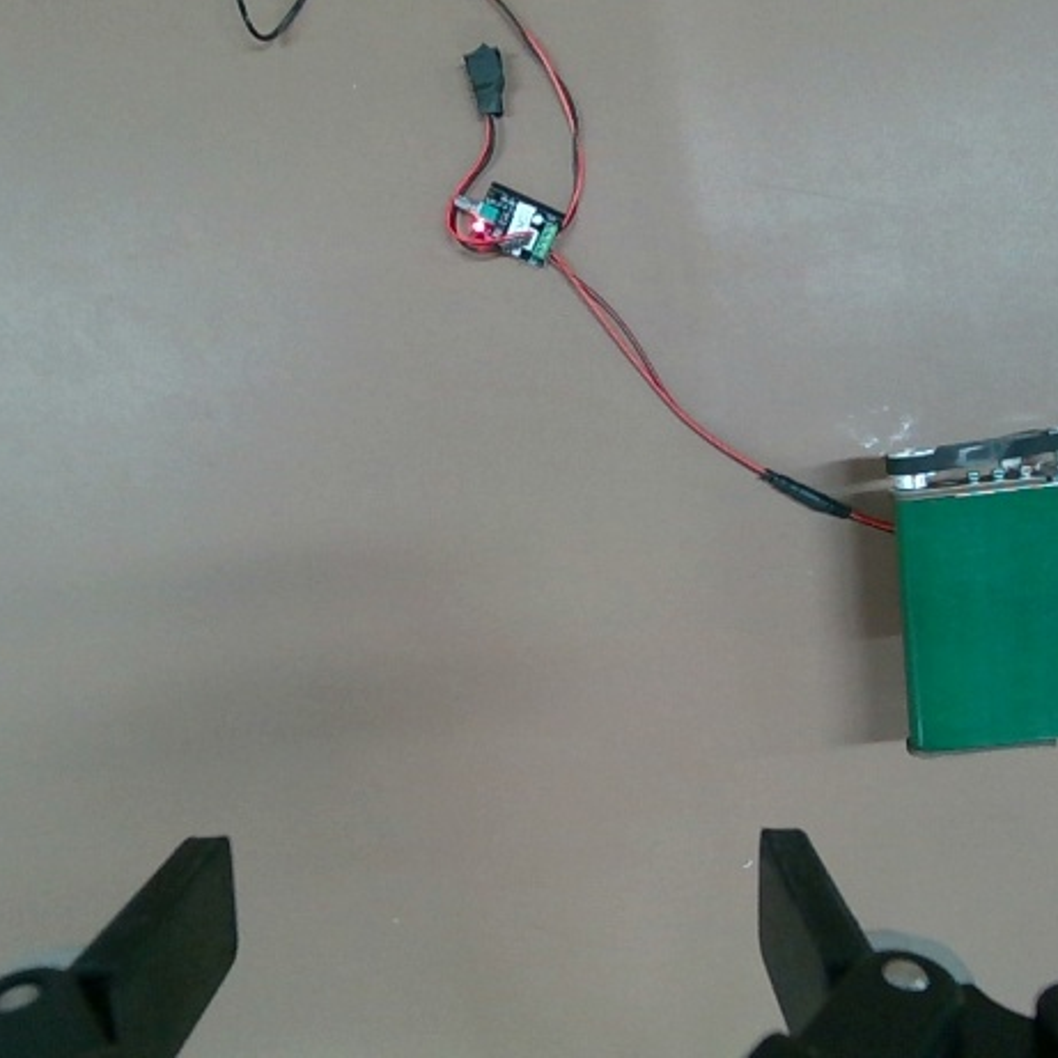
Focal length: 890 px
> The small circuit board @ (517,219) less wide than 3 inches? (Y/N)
Y
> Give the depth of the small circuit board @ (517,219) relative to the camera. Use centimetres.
53.7
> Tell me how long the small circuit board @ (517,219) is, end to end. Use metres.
0.050
